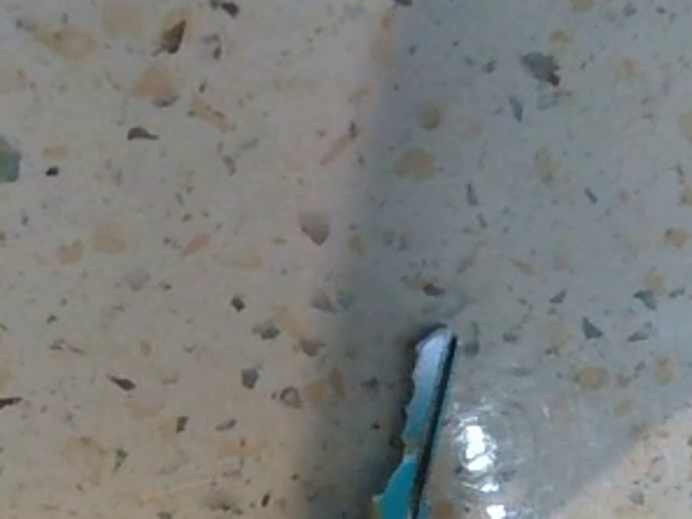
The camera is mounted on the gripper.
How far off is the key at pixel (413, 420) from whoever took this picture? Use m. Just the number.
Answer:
0.091
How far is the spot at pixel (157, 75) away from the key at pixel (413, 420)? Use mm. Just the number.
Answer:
41
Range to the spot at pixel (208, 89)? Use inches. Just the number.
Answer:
3.2
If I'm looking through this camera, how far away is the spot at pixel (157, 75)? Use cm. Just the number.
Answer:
7.9
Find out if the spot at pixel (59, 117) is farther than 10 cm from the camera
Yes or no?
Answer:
No
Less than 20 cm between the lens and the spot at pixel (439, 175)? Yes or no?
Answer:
Yes
